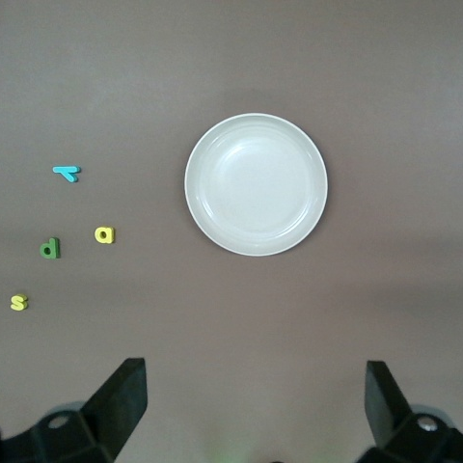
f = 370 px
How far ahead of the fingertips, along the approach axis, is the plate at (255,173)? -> 38.6 cm.
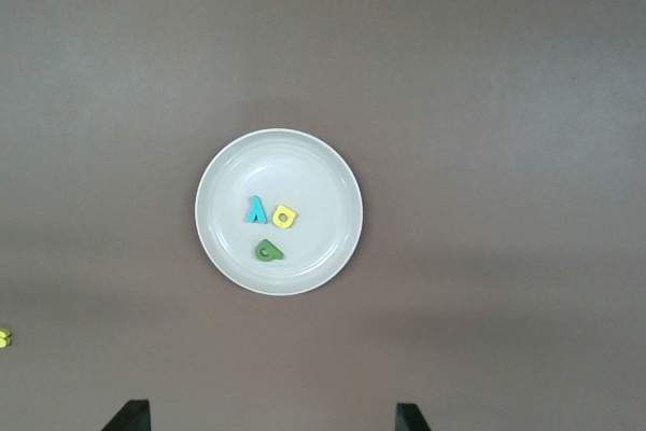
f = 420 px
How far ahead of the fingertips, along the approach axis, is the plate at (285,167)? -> 35.3 cm.
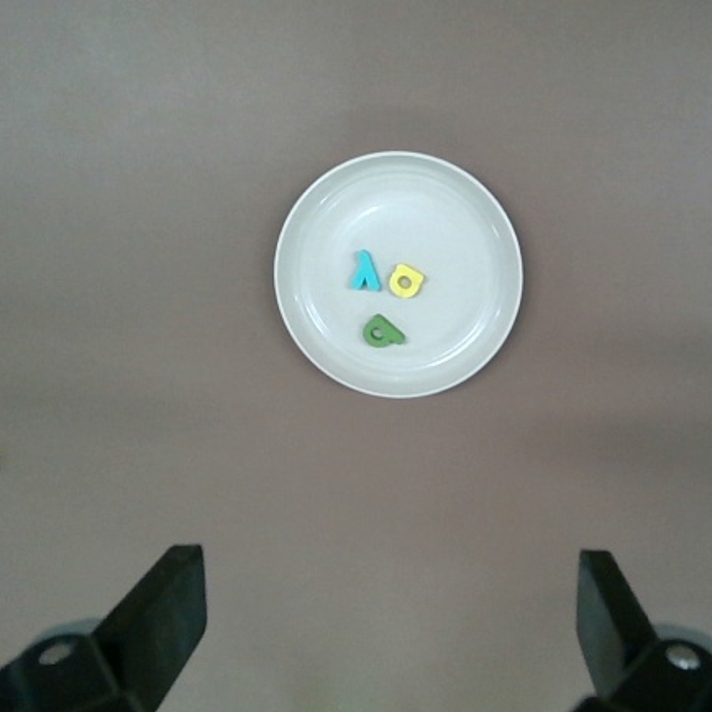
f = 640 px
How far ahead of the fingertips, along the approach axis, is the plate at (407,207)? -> 36.7 cm.
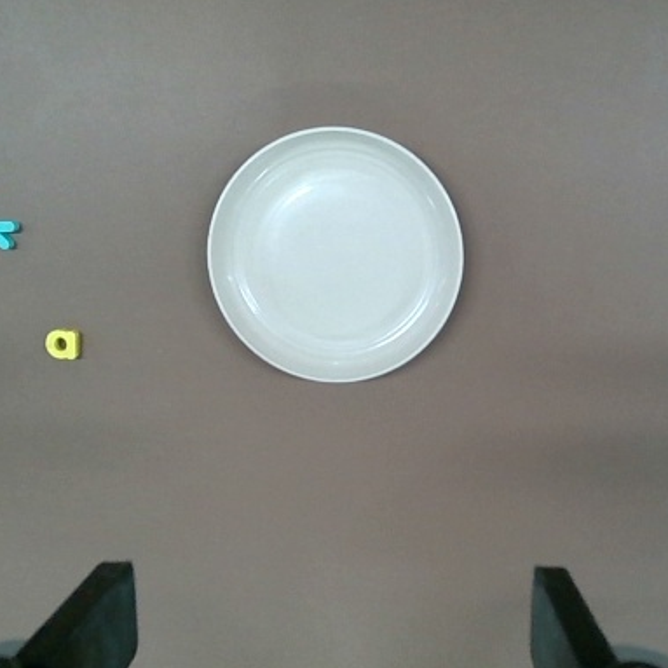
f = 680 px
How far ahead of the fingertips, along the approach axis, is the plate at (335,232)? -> 39.1 cm.
